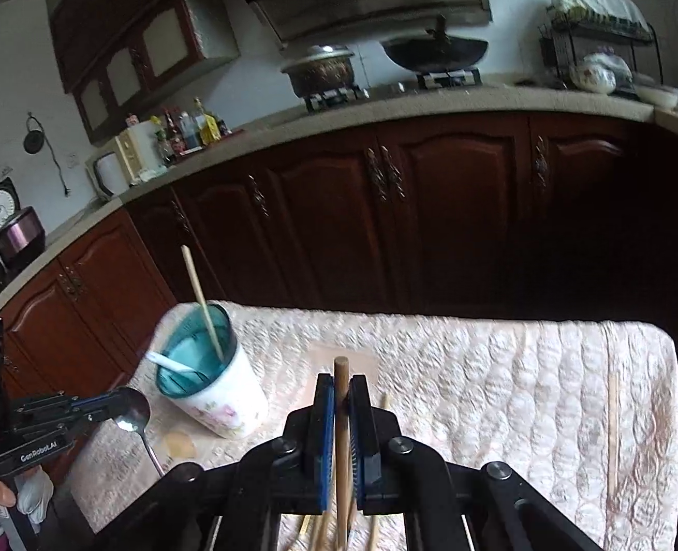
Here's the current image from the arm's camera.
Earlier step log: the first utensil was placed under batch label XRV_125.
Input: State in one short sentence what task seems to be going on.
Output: Utensils such as chopsticks and a spoon seem to be being picked up from the table, probably to go in the container.
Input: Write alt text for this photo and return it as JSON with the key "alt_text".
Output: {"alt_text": "Black grippers over a quilted tablecloth in a kitchen, with a floral container of utensils on the table and dark wood cabinets behind"}
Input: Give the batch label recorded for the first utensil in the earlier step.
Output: XRV_125
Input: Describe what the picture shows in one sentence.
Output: In a kitchen with dark reddish-brown cabinets, a black gripper holds a wooden stick over a table with a pale quilted cover, while another gripper at the left holds a metal spoon near a floral container.
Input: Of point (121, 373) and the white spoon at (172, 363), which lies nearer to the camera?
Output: the white spoon at (172, 363)
